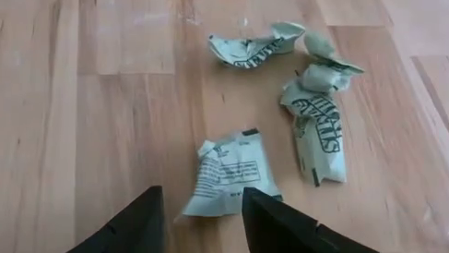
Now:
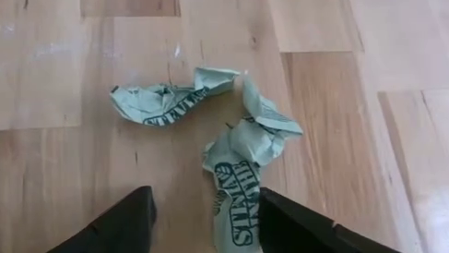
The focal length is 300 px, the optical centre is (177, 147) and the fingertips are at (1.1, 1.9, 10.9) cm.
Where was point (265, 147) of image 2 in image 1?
[337, 78]
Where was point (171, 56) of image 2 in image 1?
[242, 25]
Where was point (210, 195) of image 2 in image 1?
[288, 127]
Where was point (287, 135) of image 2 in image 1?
[351, 73]
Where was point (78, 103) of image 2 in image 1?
[171, 57]
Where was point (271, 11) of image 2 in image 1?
out of view
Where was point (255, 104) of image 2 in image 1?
[325, 46]
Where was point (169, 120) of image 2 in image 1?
[252, 64]
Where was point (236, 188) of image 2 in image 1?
[316, 113]
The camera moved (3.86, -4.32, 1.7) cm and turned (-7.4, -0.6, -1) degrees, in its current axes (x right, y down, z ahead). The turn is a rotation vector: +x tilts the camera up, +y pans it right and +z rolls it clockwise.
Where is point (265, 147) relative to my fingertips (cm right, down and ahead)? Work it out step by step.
In image 1: (337, 78)
Lens distortion: small
Without the rotation = (337, 78) rotated by (7.4, 0.6, 1) degrees = (349, 38)
Shift in y = 38 - 147 = -109 px
Pixels from centre = 38 - 147 = -109 px
Depth = (focal length * move down - pixels from centre * move ahead) / shift = (300 * (-4.32) - (-109) * 1.7) / (-109) = (-1296 - (-185.3)) / (-109) = -1110.7 / (-109) = 10.2 cm
Right of the camera = (x - centre x) * depth / focal length = (265 - 177) * 10.2 / 300 = 3.0 cm
Down from the camera = (y - centre y) * depth / focal length = (147 - 147) * 10.2 / 300 = 0.0 cm
From the fingertips = (right, down, depth) - fingertips = (3.0, 0.0, 10.2) - (1.1, 1.9, 10.9) = (1.9, -1.9, -0.7) cm
Would closing now pinch that exact spot? no
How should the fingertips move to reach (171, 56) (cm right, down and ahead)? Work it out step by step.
In image 1: (242, 25)
Lens distortion: small
Without the rotation = (242, 25) rotated by (7.4, 0.6, 1) degrees = (252, -22)
Shift in x = 252 - 171 = 81 px
Pixels from centre = 252 - 177 = 75 px
Depth = (focal length * move right - pixels from centre * move ahead) / shift = (300 * 3.86 - 75 * 1.7) / 81 = (1158 - 127.5) / 81 = 1030.5 / 81 = 12.7 cm
Right of the camera = (x - centre x) * depth / focal length = (171 - 177) * 12.7 / 300 = -0.3 cm
Down from the camera = (y - centre y) * depth / focal length = (56 - 147) * 12.7 / 300 = -3.9 cm
From the fingertips = (right, down, depth) - fingertips = (-0.3, -3.9, 12.7) - (1.1, 1.9, 10.9) = (-1.4, -5.8, 1.8) cm
Would closing now pinch that exact spot? no
